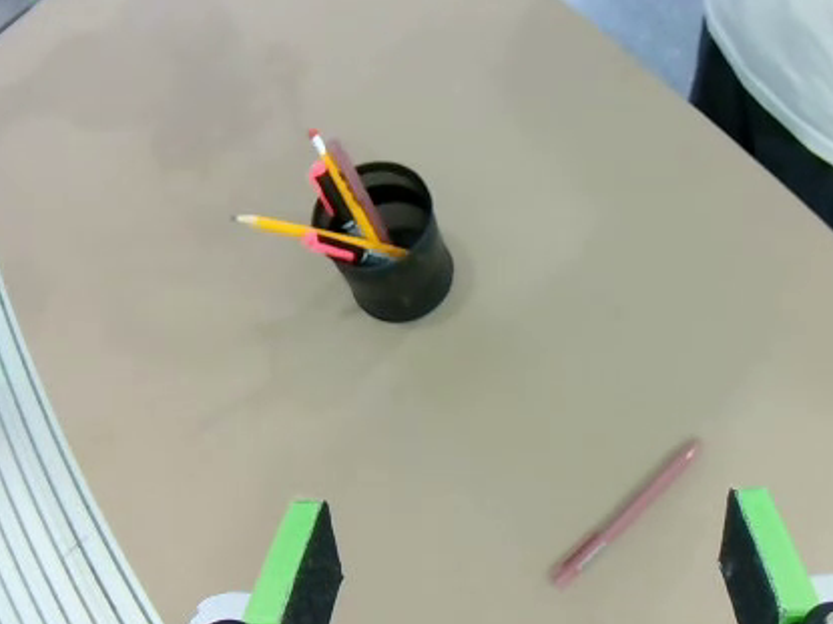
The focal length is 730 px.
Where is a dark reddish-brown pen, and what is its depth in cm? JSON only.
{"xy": [573, 564], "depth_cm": 46.9}
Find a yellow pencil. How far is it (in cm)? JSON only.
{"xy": [394, 249], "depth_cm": 51.5}
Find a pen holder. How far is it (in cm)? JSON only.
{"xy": [394, 289], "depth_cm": 49.8}
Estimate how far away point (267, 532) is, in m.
0.49
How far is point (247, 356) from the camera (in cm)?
54.7
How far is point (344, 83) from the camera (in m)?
0.64
